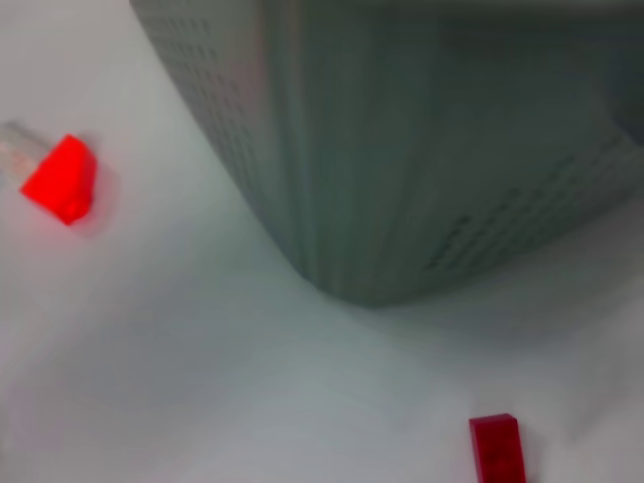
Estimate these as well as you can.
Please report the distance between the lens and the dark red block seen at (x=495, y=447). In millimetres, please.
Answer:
221
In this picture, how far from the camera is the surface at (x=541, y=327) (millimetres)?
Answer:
243
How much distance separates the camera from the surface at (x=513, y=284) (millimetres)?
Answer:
249
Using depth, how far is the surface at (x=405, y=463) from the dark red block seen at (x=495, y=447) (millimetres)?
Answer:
33
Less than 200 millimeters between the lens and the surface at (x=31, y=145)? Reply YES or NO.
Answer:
NO
